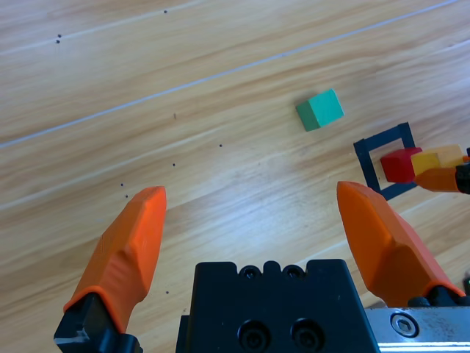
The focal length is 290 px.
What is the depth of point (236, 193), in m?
0.395
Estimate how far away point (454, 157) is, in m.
0.357
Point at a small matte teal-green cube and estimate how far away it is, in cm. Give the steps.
Pixel: (322, 109)
Edge pixels: (301, 119), (339, 102)
Size in the image = √((339 − 301)² + (119 − 102)²) = 42 px
True size ≈ 5.3 cm
Depth = focal length × true size / size in the image = 290 × 5.3 / 42 = 36.6 cm
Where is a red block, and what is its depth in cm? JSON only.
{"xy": [397, 165], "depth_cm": 41.0}
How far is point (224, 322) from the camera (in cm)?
6.5
